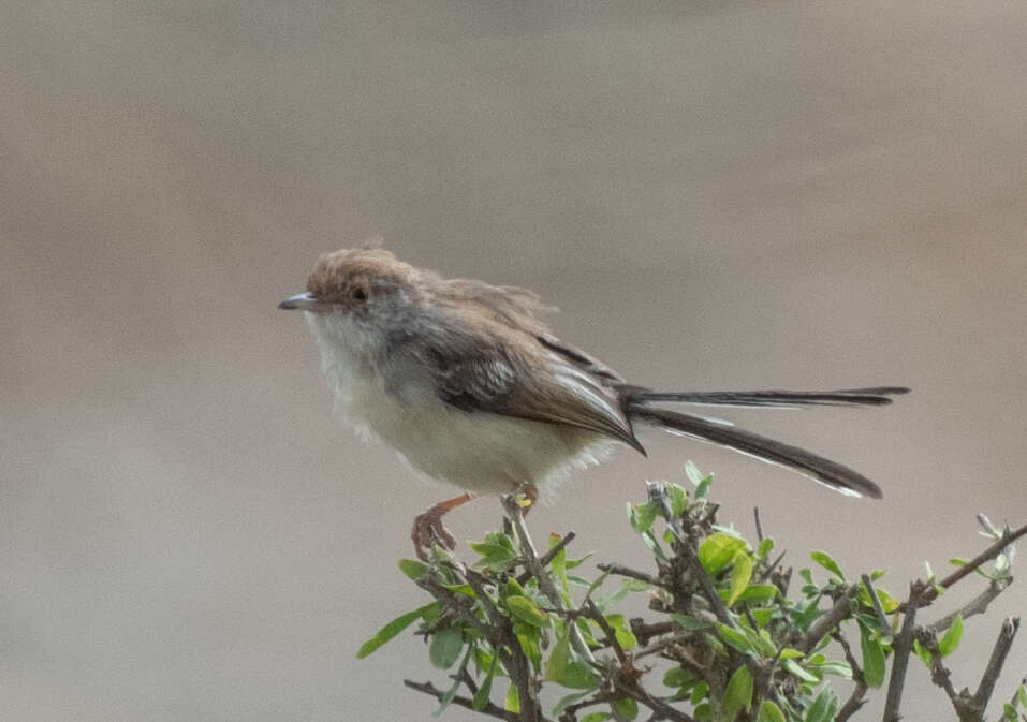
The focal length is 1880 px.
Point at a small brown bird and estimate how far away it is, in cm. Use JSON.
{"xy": [502, 386], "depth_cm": 37.0}
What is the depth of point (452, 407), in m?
0.367
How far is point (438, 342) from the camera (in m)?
0.376
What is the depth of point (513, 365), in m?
0.373
